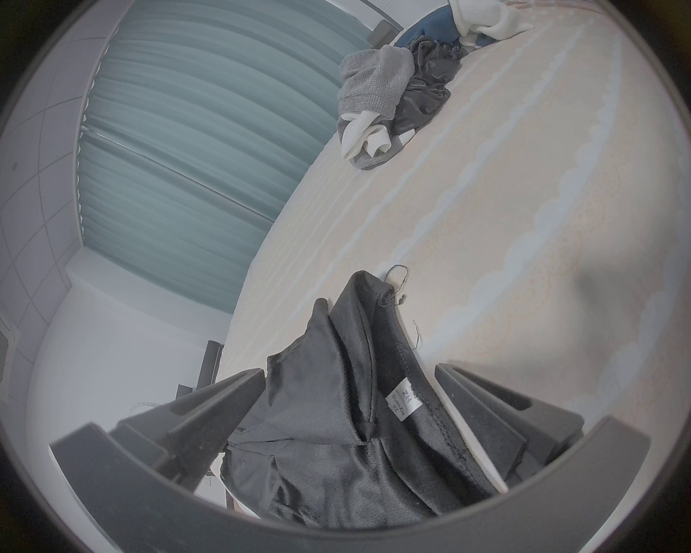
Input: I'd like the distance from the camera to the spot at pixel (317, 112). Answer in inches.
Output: 41.4 inches
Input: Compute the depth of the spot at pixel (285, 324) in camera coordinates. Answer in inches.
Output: 11.7 inches
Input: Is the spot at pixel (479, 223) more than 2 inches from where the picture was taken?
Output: Yep
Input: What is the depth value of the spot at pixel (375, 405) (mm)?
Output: 94 millimeters
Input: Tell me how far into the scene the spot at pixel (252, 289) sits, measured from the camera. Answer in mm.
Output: 787 millimeters
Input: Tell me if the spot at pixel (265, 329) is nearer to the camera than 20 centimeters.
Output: Nope
